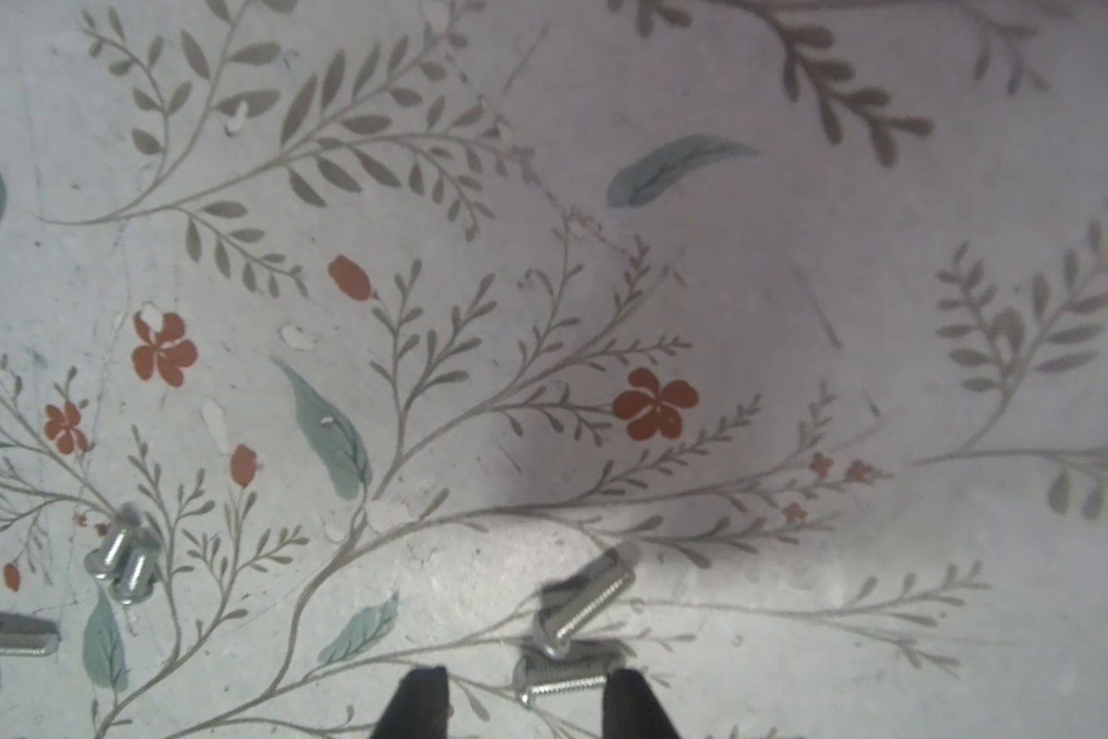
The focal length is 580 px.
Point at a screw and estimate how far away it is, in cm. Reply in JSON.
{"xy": [560, 620], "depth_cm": 12.2}
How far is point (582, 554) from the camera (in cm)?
12.0
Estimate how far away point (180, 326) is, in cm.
12.5
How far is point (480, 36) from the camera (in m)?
0.10
